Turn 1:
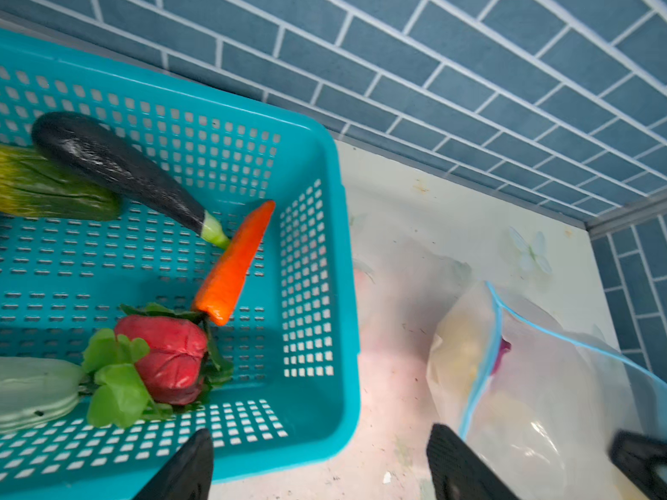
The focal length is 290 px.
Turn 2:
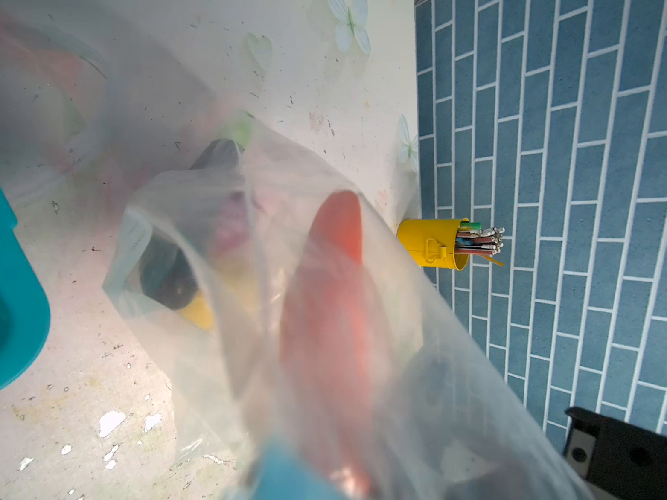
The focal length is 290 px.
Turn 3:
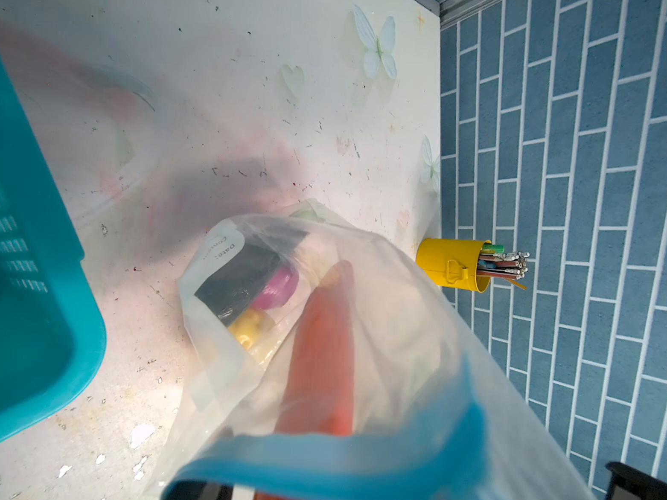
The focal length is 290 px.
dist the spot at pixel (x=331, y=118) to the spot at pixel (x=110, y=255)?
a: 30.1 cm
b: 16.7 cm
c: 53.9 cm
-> a
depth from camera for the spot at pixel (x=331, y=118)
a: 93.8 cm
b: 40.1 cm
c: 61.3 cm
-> b
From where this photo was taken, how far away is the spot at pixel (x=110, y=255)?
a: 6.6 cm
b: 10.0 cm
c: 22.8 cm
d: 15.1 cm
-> c
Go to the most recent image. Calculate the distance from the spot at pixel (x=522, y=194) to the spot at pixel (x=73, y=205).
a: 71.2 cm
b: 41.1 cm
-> a
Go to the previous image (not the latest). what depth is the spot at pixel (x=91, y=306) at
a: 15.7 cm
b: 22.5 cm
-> b
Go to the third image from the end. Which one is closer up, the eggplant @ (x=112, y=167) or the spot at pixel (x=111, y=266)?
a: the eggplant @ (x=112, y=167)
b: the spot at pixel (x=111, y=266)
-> a
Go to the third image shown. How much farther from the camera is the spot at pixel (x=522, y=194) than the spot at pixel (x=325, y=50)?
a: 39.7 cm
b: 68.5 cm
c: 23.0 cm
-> c
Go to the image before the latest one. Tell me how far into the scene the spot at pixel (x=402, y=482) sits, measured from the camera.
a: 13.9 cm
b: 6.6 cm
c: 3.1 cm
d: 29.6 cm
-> b
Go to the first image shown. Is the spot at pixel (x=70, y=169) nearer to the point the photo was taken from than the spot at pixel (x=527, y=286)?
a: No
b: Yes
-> b
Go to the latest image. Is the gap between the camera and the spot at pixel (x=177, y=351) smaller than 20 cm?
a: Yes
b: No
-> b
